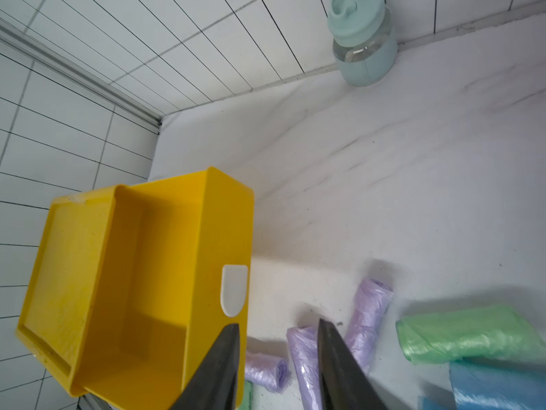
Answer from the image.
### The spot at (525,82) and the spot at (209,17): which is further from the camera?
The spot at (209,17)

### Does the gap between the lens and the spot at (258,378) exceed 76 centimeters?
No

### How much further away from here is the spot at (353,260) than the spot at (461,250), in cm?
6.0 centimeters

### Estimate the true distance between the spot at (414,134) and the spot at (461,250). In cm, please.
14.8 centimeters

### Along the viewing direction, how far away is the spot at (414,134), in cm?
30.8 centimeters

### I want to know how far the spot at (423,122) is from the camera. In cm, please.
30.6 centimeters

